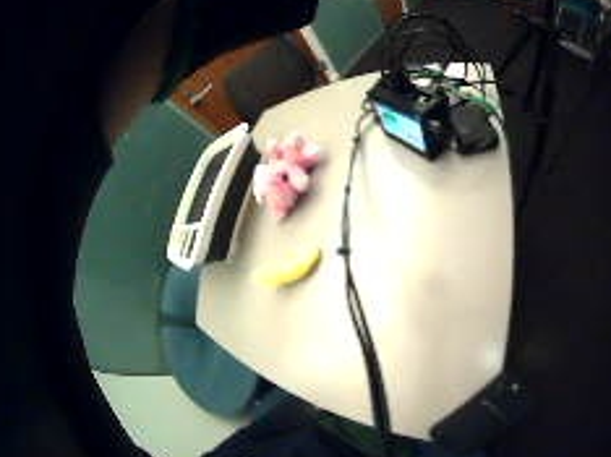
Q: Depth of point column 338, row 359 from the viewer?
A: 0.276 m.
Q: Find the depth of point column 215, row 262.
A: Point column 215, row 262 sits about 0.543 m away.
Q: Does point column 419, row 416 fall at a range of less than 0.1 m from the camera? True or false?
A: false
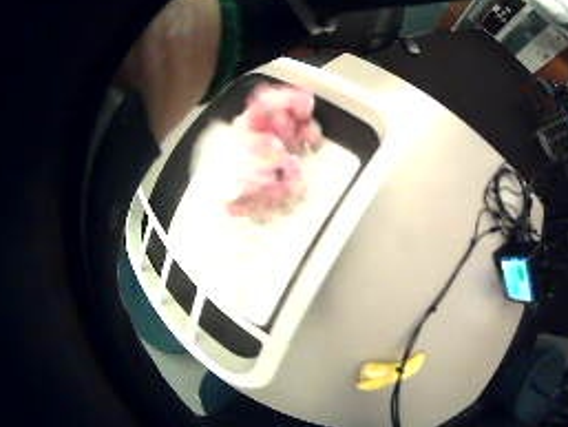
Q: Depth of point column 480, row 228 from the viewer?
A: 0.194 m.
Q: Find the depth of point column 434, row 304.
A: Point column 434, row 304 sits about 0.196 m away.
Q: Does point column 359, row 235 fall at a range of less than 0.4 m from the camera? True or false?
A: true
